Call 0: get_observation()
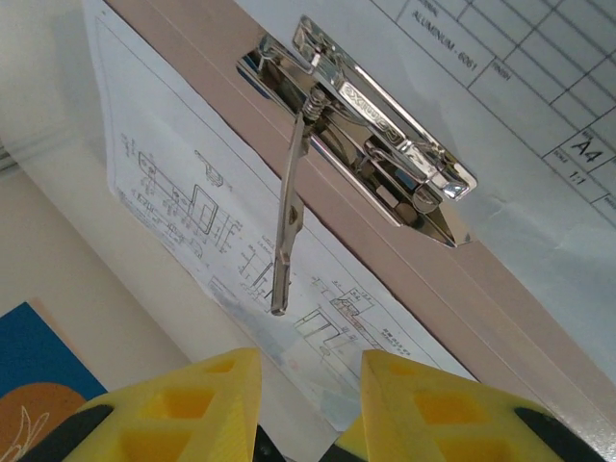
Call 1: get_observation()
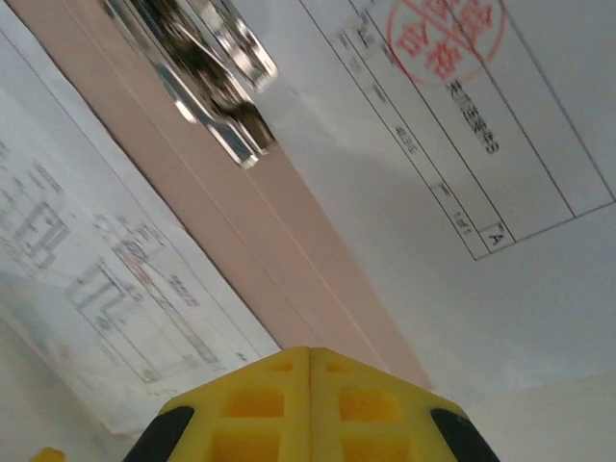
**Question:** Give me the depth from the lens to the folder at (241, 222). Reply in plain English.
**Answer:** The camera's distance to the folder at (241, 222) comes out to 14.0 cm.

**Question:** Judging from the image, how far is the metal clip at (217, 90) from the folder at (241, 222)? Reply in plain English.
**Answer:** Measured in 3D, the distance from the metal clip at (217, 90) to the folder at (241, 222) is 4.6 cm.

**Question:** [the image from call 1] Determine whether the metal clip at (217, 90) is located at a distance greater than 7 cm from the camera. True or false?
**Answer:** true

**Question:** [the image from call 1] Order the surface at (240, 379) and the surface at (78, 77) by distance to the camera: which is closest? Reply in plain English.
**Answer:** Of the surface at (240, 379) and the surface at (78, 77), the lower depth value goes to the surface at (240, 379).

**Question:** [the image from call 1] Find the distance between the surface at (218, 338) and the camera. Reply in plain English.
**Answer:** The surface at (218, 338) has a depth from the camera of 17.8 cm.

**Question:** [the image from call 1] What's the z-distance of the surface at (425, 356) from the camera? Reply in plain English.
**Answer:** In camera coordinates, the surface at (425, 356) has a depth of 13.5 cm.

